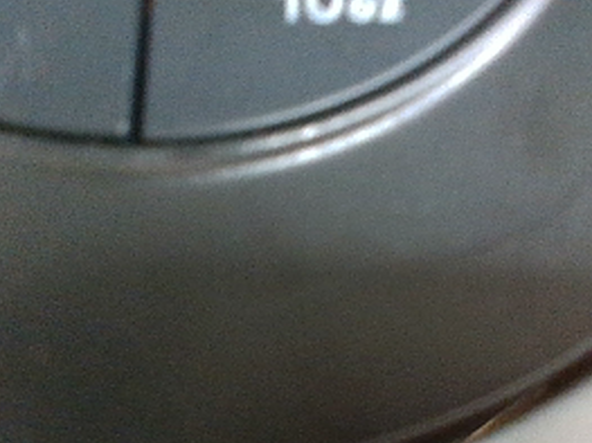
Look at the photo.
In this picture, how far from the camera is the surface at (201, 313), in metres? 0.042
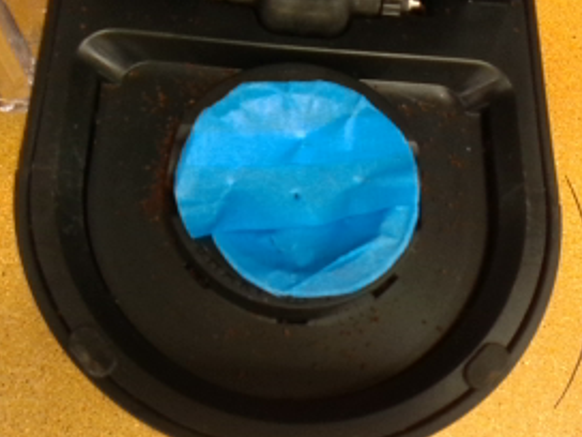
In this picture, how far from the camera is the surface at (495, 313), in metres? 0.142
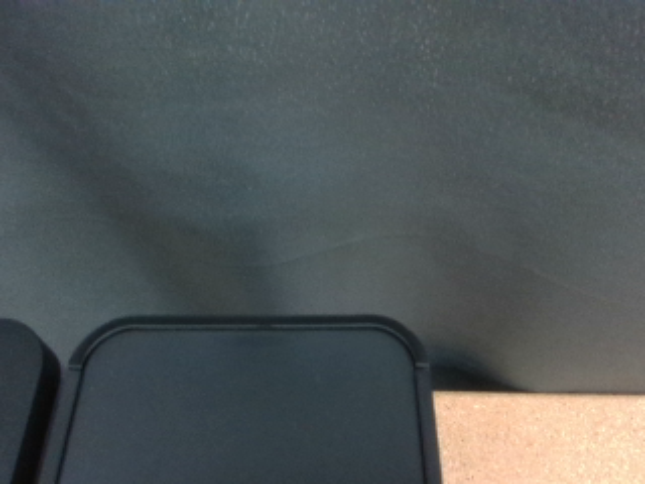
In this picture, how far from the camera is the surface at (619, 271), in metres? 0.331
